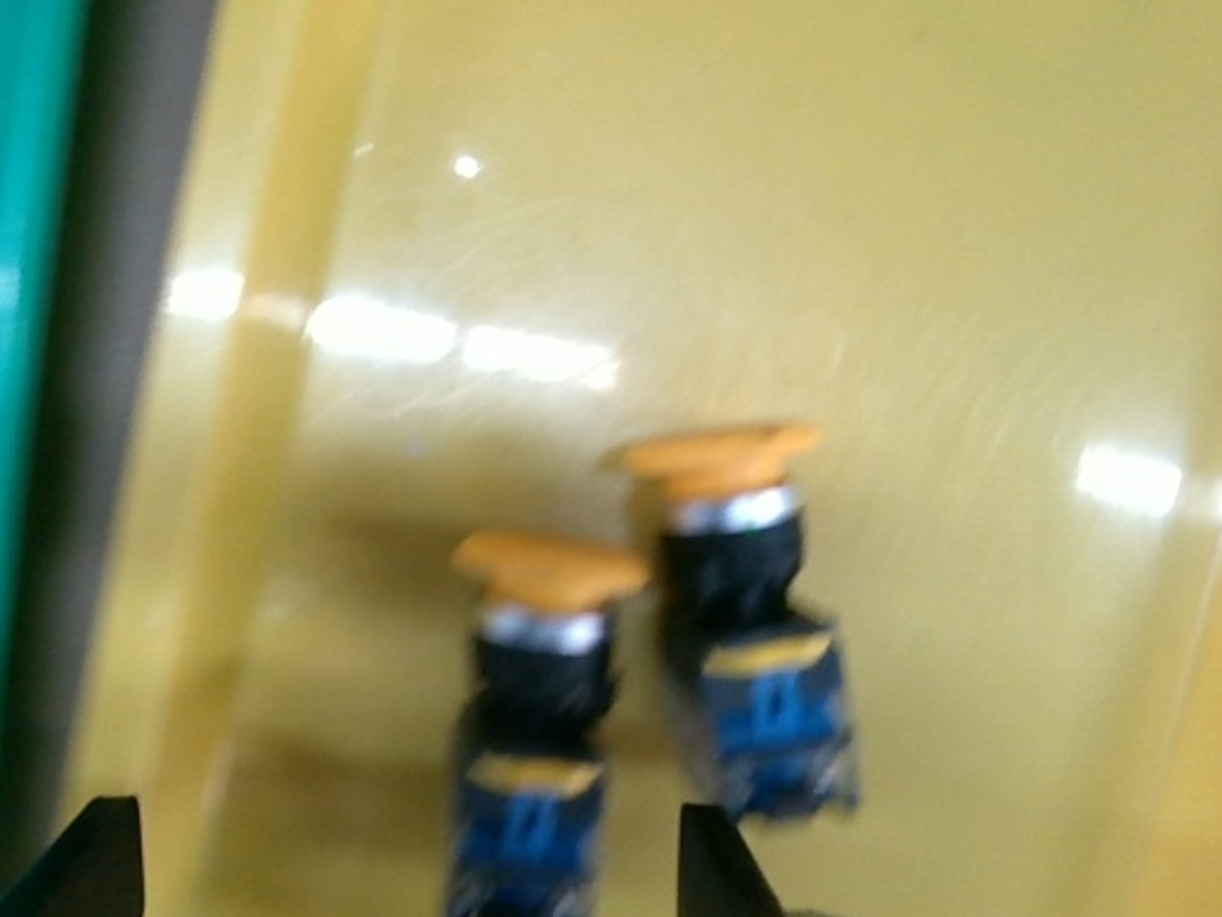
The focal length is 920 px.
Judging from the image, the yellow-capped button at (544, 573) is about 3.8 centimetres long.
